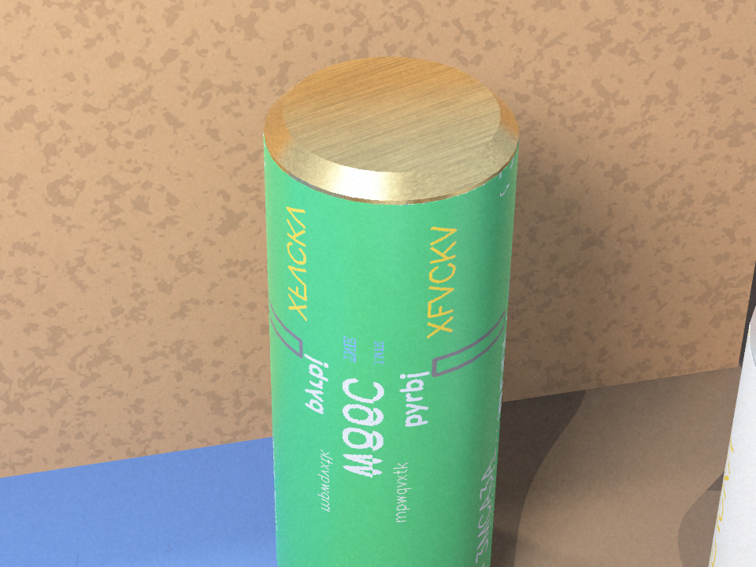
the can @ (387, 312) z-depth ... 0.380 meters
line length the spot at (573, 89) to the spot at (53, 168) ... 0.128 meters
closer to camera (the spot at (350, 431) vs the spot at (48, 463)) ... the spot at (350, 431)
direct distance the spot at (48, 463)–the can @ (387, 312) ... 0.146 meters
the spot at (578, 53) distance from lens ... 0.450 meters
